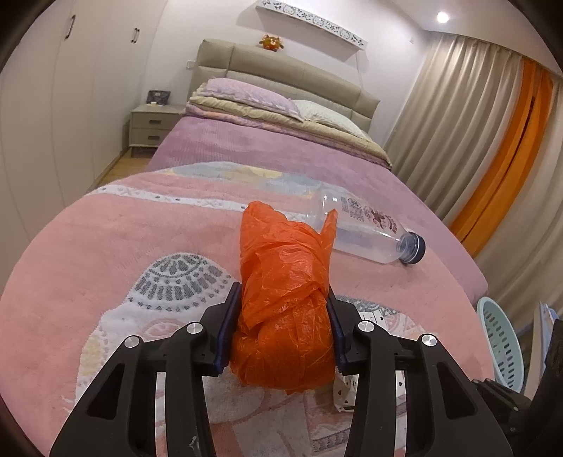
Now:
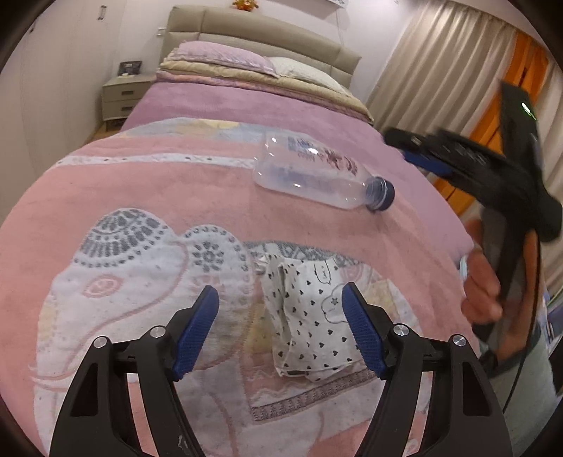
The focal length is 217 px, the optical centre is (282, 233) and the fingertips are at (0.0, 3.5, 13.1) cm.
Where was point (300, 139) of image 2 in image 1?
[349, 199]
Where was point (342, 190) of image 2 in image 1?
[380, 245]
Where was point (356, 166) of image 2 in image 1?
[395, 224]
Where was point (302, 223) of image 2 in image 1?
[349, 277]
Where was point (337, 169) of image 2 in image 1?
[381, 228]
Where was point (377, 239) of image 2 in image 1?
[410, 290]
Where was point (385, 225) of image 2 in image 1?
[416, 276]
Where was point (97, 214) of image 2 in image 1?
[153, 254]
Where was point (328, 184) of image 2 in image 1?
[368, 239]
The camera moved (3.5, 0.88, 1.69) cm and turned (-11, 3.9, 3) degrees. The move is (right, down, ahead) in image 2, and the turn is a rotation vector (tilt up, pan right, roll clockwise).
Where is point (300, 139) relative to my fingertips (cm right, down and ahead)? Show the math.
Match in image 1: (349, 199)
Lens distortion: too large to triangulate
Depth ≈ 18.9 cm
Right of the camera ≈ 1.7 cm
Down from the camera ≈ -8.8 cm
From the fingertips = (right, down, depth) − fingertips = (1.7, -8.8, 18.9) − (0.0, 3.5, 13.1) = (1.7, -12.3, 5.8) cm
Would the fingertips close on that exact spot? no
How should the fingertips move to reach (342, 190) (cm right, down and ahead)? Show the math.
Match in image 1: (380, 245)
Lens distortion: too large to triangulate
Depth ≈ 21.8 cm
Right of the camera ≈ 6.3 cm
Down from the camera ≈ -4.5 cm
From the fingertips = (right, down, depth) − fingertips = (6.3, -4.5, 21.8) − (0.0, 3.5, 13.1) = (6.3, -8.0, 8.7) cm
Would the fingertips close on that exact spot? no
